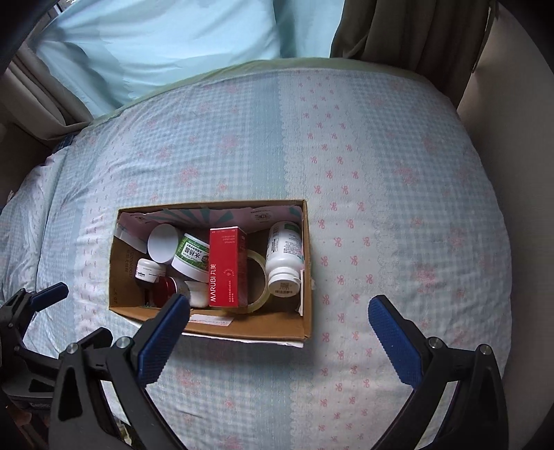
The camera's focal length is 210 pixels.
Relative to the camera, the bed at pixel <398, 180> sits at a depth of 34.1 cm.
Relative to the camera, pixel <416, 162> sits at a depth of 34.4 cm.
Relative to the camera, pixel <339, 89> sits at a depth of 41.4 cm.
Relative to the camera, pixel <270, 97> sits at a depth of 42.9 cm.
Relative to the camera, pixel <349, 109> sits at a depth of 39.4 cm.
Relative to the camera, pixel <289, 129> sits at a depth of 39.6 cm.
